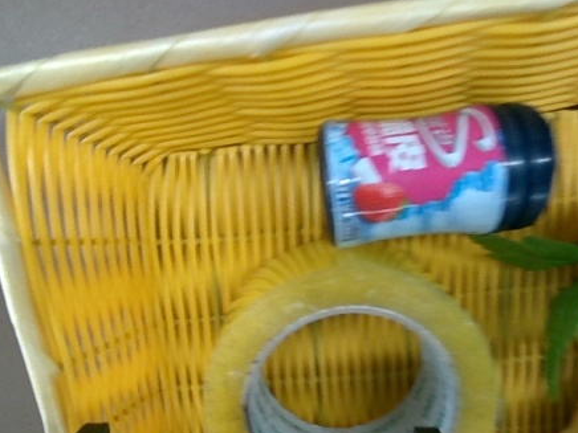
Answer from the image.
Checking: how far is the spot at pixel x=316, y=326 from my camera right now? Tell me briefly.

I'd estimate 9.3 in.

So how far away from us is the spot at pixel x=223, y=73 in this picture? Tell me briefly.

The depth is 6.6 in.

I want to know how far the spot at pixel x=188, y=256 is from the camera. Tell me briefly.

That's 9.1 in.

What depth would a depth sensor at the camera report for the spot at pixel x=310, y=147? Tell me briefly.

8.6 in.

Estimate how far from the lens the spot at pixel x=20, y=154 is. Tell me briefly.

The spot at pixel x=20, y=154 sits about 6.9 in away.

